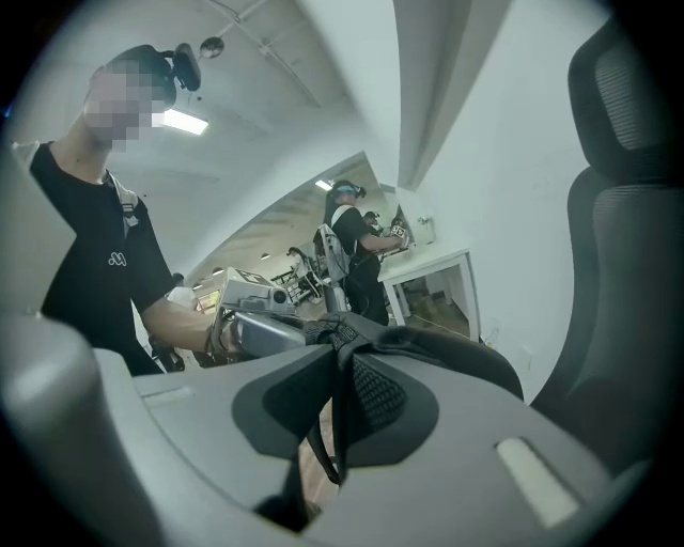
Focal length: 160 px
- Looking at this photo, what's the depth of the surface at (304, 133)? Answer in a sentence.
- The surface at (304, 133) is at a depth of 1918 mm.
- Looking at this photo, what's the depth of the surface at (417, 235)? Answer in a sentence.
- The surface at (417, 235) is at a depth of 1681 mm.
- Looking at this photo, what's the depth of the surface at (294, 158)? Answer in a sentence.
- The surface at (294, 158) is at a depth of 2080 mm.
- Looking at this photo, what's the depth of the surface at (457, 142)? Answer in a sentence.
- The surface at (457, 142) is at a depth of 472 mm.
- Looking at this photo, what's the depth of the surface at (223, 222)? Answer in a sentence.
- The surface at (223, 222) is at a depth of 2739 mm.
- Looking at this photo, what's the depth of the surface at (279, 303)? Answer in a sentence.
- The surface at (279, 303) is at a depth of 212 mm.
